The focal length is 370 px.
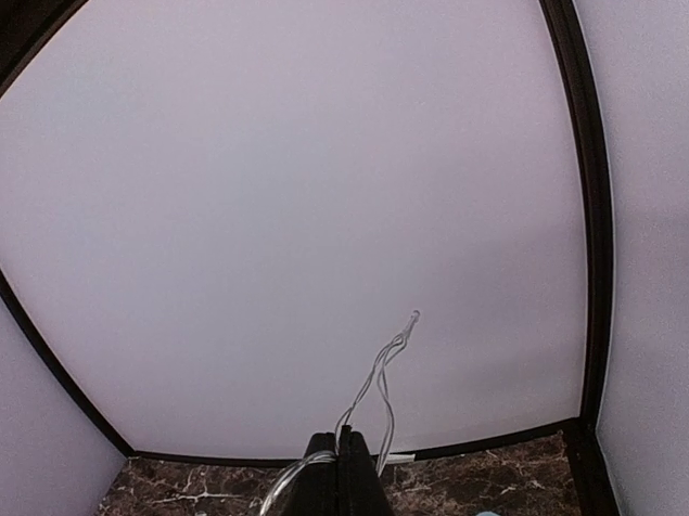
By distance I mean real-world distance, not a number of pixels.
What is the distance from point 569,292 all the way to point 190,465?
0.908 metres

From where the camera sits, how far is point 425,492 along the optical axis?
556 millimetres

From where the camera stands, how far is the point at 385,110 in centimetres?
40.6

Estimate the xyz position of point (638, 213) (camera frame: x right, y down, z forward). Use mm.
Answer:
(319, -49, 315)

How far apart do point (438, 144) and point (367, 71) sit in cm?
11.9

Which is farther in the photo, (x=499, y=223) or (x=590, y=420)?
(x=590, y=420)

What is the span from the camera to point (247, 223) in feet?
1.643

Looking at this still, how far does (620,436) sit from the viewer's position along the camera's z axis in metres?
0.428

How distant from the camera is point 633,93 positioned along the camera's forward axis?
253mm

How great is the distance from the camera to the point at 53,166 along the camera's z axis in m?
0.506

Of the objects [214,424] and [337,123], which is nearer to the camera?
[337,123]

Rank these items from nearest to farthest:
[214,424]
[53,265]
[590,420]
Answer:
[590,420] → [53,265] → [214,424]

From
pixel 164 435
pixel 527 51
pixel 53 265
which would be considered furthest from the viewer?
pixel 164 435

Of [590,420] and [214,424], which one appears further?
[214,424]

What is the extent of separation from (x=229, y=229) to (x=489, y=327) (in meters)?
0.404

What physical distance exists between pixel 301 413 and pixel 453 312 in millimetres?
355

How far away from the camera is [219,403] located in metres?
0.696

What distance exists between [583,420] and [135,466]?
1102 millimetres

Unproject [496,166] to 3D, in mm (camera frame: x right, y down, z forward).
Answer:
(183, -110, 414)

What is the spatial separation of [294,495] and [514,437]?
687 mm

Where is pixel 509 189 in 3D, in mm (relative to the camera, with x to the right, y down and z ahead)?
(203, -85, 423)

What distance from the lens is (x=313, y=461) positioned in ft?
0.247

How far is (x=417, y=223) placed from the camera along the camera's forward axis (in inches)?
18.25
